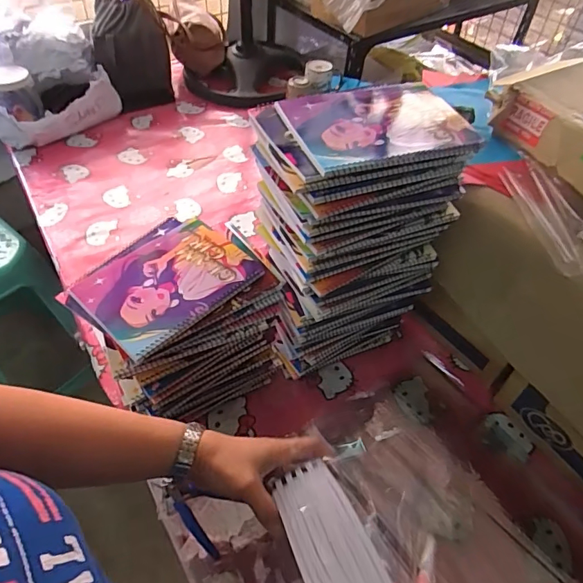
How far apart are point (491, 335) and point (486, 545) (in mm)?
280

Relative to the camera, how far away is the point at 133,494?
1339 mm

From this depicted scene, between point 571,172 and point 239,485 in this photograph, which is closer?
point 239,485

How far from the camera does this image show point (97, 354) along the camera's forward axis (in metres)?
0.763

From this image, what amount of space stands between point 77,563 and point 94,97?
3.836 ft

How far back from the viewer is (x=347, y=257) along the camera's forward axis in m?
0.559

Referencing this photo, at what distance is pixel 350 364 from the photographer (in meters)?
0.771

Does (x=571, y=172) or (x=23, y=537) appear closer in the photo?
(x=23, y=537)

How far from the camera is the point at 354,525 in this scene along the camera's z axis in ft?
1.355

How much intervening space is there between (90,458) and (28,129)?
3.192 ft

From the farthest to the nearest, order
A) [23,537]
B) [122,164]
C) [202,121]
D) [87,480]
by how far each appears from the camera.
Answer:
[202,121]
[122,164]
[87,480]
[23,537]

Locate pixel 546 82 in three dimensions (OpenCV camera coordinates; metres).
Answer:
(0.355, -0.291, 0.628)

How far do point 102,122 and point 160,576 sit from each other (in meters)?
1.206

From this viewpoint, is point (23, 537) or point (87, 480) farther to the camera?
point (87, 480)

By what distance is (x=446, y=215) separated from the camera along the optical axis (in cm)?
58.0

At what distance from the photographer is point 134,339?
0.517 metres

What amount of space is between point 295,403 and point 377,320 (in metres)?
0.187

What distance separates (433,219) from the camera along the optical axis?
0.574 metres

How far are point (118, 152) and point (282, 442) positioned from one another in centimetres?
96.5

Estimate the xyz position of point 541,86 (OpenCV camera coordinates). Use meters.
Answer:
(0.340, -0.280, 0.616)

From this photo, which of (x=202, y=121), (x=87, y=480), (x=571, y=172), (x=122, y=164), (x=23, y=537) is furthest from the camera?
(x=202, y=121)

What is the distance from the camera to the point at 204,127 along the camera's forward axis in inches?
49.91

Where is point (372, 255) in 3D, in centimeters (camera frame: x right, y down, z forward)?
(10.2, -4.5, 57.1)
